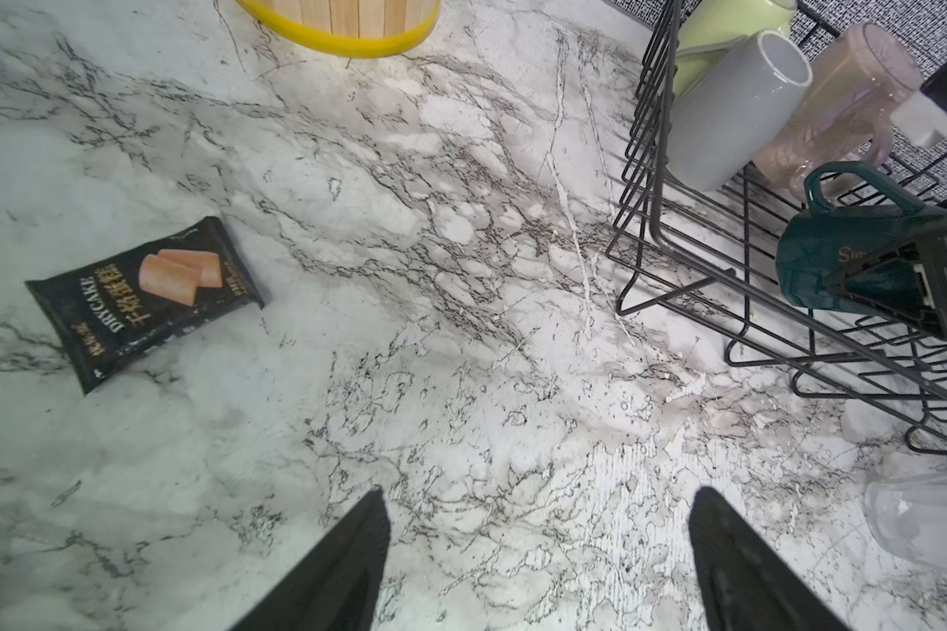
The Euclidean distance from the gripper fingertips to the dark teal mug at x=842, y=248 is 29cm.
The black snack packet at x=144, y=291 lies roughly 21cm from the fingertips.
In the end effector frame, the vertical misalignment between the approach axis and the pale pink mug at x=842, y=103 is 7cm up.
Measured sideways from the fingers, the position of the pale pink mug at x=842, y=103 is 26cm to the right.
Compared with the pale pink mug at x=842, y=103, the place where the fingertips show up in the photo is lower.
